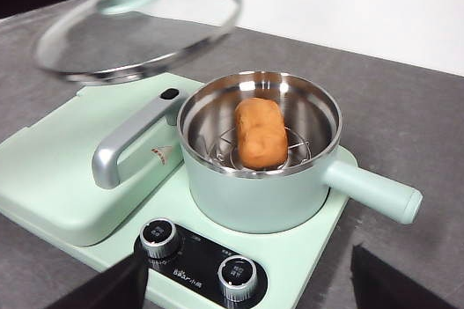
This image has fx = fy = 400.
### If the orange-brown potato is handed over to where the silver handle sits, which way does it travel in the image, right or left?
left

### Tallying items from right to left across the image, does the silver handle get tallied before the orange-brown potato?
no

